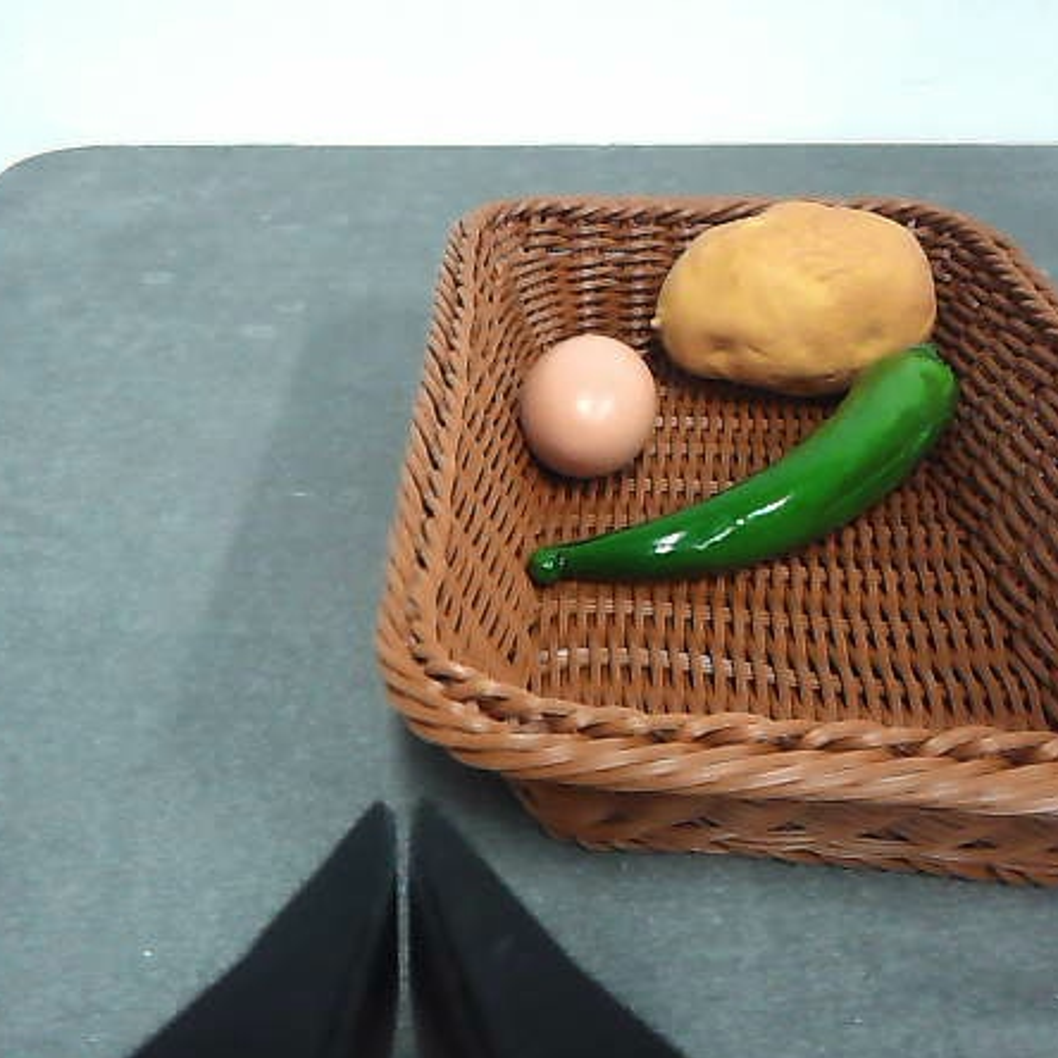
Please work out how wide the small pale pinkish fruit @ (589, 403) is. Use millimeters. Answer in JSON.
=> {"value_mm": 42}
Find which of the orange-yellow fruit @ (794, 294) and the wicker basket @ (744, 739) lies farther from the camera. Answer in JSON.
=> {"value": "orange-yellow fruit"}
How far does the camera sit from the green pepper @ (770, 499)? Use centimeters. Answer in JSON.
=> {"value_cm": 30.5}
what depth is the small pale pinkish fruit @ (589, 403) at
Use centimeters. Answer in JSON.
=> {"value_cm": 32.7}
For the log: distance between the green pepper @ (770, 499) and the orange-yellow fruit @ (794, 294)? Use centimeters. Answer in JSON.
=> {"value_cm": 8.9}
